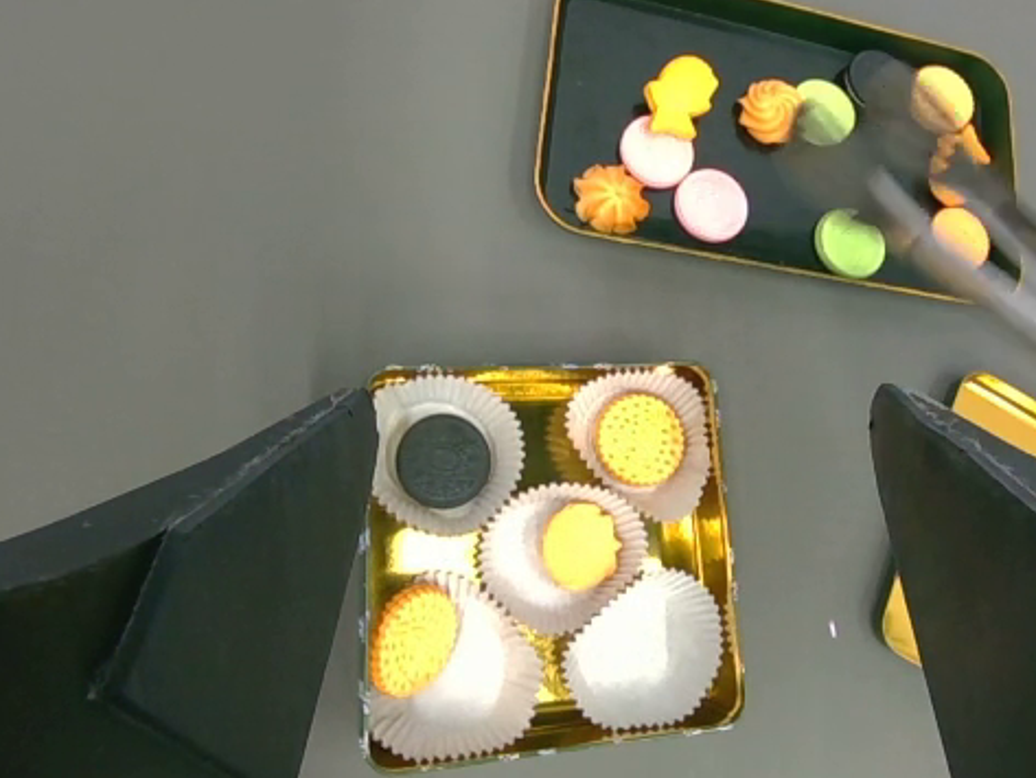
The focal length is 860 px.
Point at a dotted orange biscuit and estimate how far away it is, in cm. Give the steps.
Position in the image: (412, 645)
Edge pixels: (394, 695), (433, 586)
Size in the image = sqrt((433 - 394)^2 + (695 - 586)^2) = 116 px
Actual size: about 4.8 cm
Distance from the camera = focal length * actual size / size in the image = 860 * 4.8 / 116 = 35.6 cm
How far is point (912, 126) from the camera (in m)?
0.568
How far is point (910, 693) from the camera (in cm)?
46.6
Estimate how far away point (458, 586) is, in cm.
39.7
